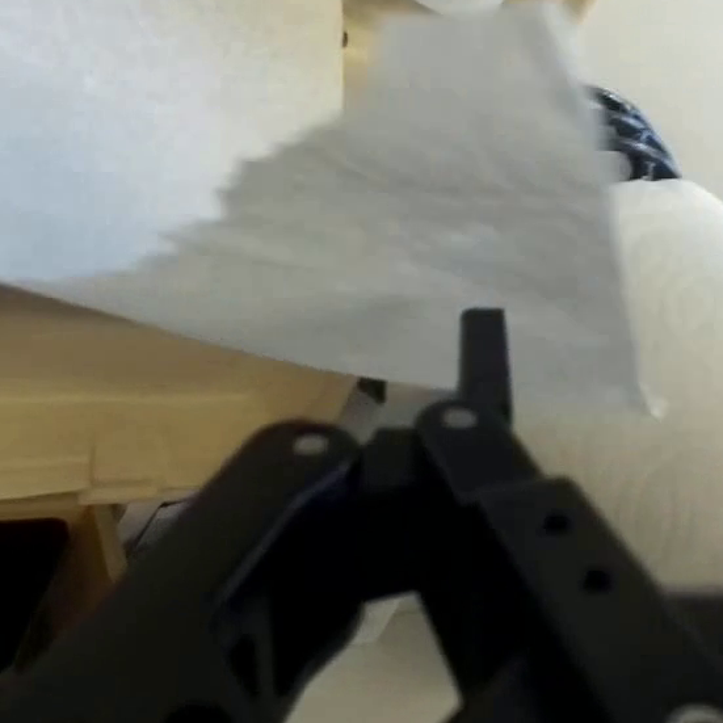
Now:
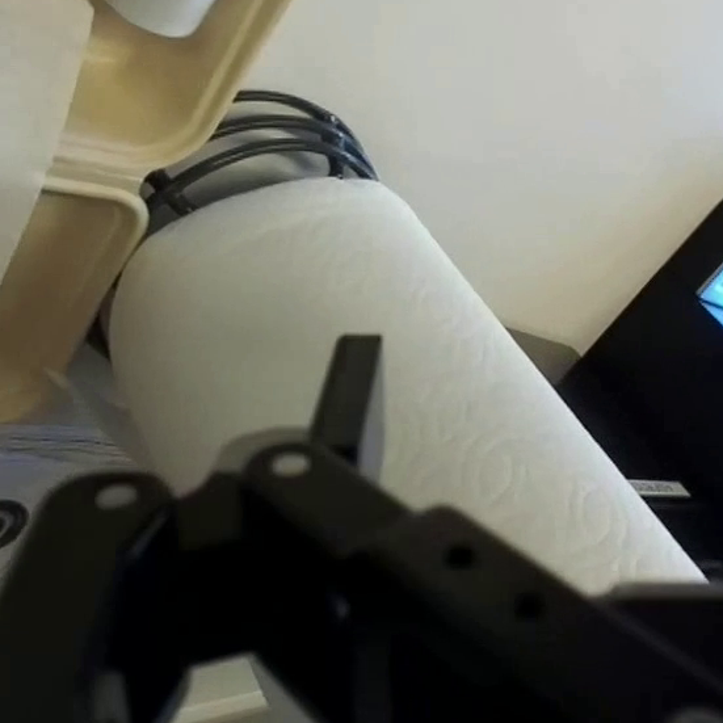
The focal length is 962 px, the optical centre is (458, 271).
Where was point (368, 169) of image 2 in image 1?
[671, 165]
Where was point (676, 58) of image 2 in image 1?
out of view
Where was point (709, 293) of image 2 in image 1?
out of view
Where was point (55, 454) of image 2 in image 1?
hidden
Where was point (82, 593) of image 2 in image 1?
on the gripper
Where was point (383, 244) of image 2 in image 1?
out of view
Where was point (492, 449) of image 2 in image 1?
out of view
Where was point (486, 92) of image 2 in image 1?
out of view
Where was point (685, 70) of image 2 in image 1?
out of view
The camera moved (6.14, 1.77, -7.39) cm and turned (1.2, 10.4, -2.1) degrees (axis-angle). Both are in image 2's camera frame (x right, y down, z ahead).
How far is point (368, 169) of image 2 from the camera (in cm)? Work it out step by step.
Match in image 1: (671, 165)
Lens distortion: small
Corrected for the turn = (671, 165) rotated by (-1.2, -10.4, 2.1) degrees = (496, 192)
Parallax in x = 496 − 368 = 128 px
Pixels from centre = 496 − 458 = 38 px
Depth = (focal length × move right − pixels from centre × move ahead) / parallax = (962 × 6.14 − 38 × (-7.39)) / 128 = (5906.68 − (-280.82)) / 128 = 6187.5 / 128 = 48.3 cm
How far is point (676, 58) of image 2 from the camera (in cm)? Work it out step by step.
Match in image 1: out of view, so can't triangulate
Estimated depth ≈ 59.8 cm
